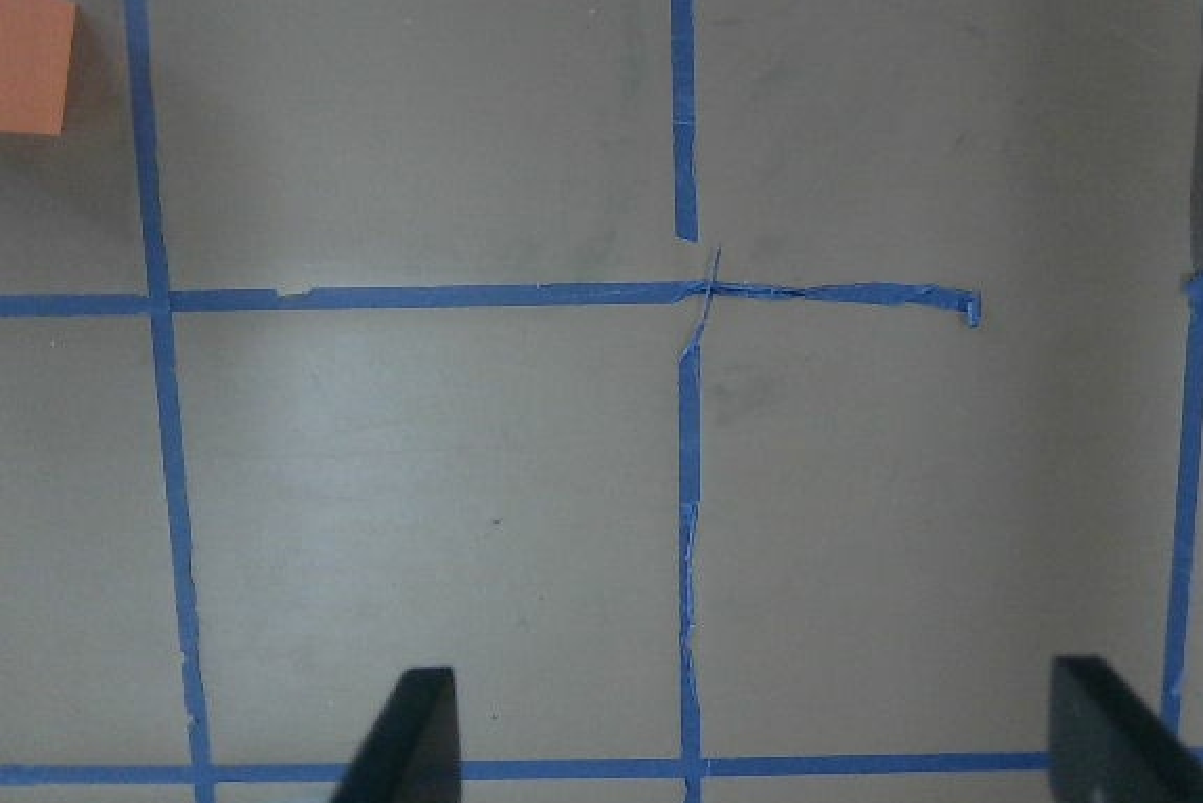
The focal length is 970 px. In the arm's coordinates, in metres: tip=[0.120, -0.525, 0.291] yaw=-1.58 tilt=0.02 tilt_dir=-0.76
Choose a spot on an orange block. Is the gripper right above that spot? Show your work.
Orange block: pixel (34, 17)
Going straight down, the gripper lands at: (699, 399)
Offset right in the picture ≈ -0.275 m
Offset up in the picture ≈ 0.171 m
Picture right, in the arm's axes = (cos(yaw), sin(yaw)) = (cos(-1.58), sin(-1.58)) = (-0.009, -1.000)
Picture up, in the arm's axes = (-sin(yaw), cos(yaw)) = (1.000, -0.009)
Move = offset right × picture right + offset up × picture up = -0.275 × (-0.009, -1.000) + 0.171 × (1.000, -0.009) = (0.173, 0.273) m
Target = tip + move = (0.120, -0.525) + (0.173, 0.273) = (0.293, -0.252) m
Length of the move = √(0.173² + 0.273²) = 0.323 m
Lined up (within 0.02 m)? 0.323 ≥ 0.02, so no
